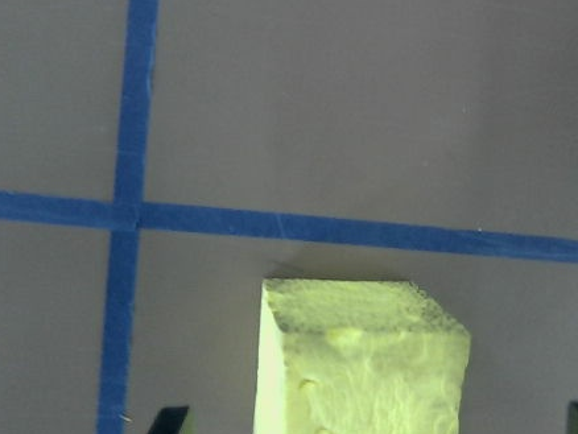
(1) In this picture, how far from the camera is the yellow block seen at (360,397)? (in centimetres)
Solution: 18.0cm
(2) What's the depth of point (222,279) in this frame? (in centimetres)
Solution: 23.1cm
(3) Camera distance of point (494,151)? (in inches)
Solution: 9.2in
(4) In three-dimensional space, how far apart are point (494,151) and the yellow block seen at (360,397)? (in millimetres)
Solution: 112mm
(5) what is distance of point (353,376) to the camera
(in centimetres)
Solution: 17.9cm
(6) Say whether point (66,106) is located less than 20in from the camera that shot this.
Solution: yes
